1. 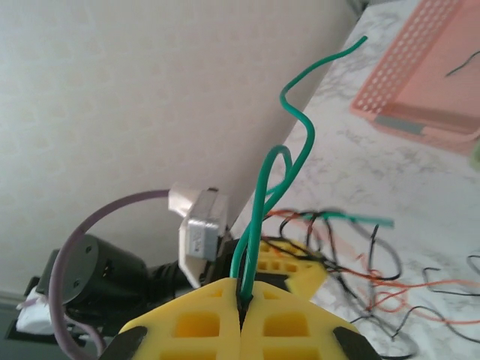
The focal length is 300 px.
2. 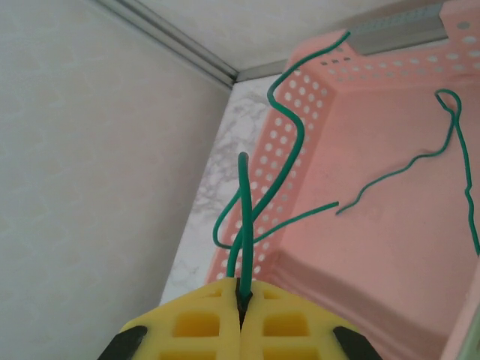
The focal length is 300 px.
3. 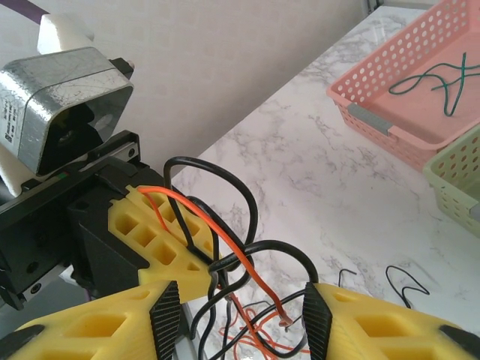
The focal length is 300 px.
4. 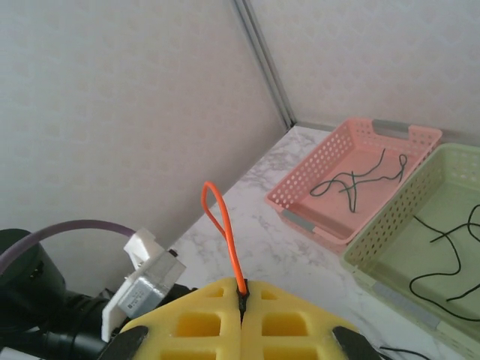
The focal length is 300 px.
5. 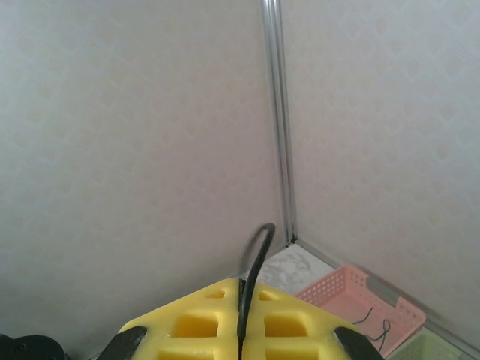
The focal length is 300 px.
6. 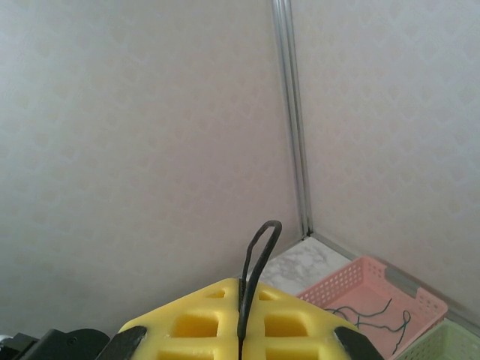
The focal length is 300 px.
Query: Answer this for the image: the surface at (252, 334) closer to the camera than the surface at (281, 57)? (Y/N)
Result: Y
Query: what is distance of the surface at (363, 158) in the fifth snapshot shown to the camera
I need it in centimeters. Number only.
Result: 66.8
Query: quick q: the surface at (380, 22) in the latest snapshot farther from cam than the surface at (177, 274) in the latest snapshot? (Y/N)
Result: N
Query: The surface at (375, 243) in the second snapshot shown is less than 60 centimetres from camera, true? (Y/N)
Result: Y
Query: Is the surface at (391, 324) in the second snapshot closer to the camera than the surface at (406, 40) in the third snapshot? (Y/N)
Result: Y
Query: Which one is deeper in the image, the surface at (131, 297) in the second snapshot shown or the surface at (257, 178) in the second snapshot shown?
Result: surface at (131, 297) in the second snapshot shown
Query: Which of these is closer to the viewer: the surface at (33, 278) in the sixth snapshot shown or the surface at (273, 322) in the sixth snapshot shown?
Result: surface at (273, 322) in the sixth snapshot shown
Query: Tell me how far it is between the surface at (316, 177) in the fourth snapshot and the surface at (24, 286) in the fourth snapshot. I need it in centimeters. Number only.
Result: 57.5
